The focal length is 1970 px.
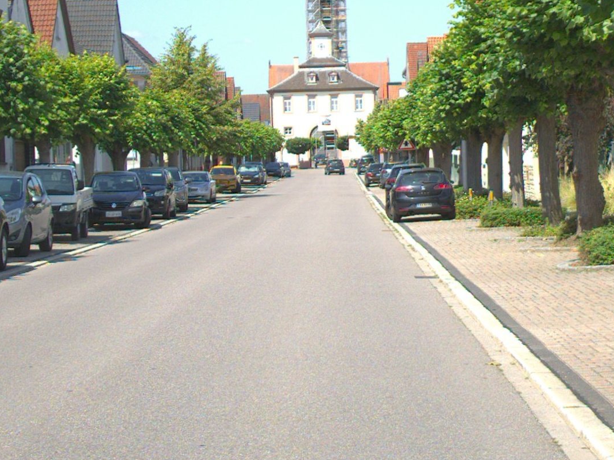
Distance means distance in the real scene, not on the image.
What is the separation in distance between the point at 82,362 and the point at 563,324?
197 inches

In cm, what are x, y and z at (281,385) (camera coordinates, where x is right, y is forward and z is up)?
(-17, 1333, -105)

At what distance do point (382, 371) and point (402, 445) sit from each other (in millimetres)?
3875

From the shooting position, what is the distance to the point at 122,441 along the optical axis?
34.8ft

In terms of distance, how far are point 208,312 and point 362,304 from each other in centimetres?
204

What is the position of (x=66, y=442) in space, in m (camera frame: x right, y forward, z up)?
(-1.29, 10.58, -1.13)

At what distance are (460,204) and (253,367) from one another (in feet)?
127

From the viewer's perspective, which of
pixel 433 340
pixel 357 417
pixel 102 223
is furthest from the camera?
pixel 102 223

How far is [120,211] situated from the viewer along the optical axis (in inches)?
2077

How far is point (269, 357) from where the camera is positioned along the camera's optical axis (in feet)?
50.2

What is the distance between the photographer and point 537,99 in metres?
36.2

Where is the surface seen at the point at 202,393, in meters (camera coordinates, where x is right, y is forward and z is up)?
(-0.68, 12.87, -1.06)

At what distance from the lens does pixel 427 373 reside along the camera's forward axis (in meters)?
14.2

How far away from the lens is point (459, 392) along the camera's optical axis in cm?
1310

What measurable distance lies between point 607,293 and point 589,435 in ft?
34.6

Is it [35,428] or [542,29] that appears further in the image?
[542,29]

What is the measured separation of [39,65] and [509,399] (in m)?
30.6

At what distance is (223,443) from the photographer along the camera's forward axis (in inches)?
417

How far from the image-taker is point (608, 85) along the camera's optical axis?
30.8 meters

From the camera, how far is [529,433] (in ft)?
36.7

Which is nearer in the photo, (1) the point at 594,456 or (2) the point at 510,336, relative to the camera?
(1) the point at 594,456

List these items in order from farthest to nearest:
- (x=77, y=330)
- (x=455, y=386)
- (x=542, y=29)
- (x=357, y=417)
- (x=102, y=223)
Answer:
(x=102, y=223) → (x=542, y=29) → (x=77, y=330) → (x=455, y=386) → (x=357, y=417)

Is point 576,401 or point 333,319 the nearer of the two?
point 576,401
